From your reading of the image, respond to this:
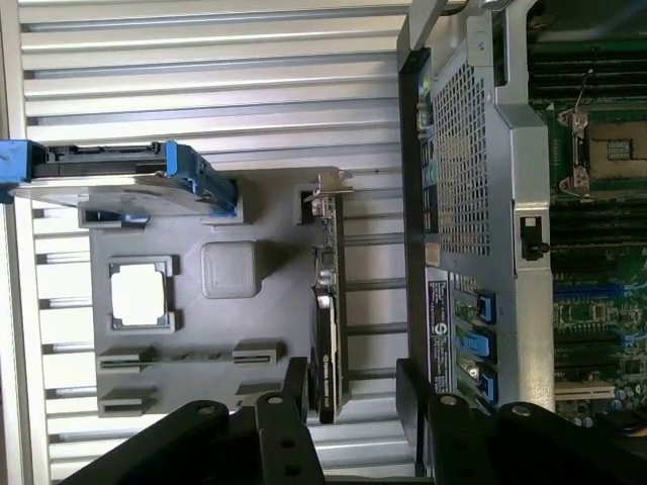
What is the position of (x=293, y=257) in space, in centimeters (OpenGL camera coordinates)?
(-2.5, -0.9, -34.3)

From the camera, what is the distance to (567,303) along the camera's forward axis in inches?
12.94

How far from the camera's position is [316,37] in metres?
0.344

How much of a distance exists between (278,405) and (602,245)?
1.090 ft

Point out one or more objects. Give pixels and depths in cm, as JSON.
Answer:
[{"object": "small square silver chip", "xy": [140, 297], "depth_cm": 32.4}, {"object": "ribbed silver aluminium table", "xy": [202, 82], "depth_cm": 34.6}]

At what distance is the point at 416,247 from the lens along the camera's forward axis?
1.090ft

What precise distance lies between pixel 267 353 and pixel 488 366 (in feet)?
0.571

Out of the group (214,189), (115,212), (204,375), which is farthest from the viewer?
(204,375)

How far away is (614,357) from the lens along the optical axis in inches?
12.94

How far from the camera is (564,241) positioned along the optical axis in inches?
12.79

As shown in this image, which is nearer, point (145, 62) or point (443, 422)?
point (443, 422)

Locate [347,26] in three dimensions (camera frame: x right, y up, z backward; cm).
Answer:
(2.1, 19.2, -34.3)

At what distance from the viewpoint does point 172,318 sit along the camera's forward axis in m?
0.328

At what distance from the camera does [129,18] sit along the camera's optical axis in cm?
34.3

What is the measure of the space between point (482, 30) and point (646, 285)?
0.849 feet

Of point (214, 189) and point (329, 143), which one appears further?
point (329, 143)

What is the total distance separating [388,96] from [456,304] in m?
0.187

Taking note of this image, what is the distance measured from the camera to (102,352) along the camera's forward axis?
33.8 centimetres
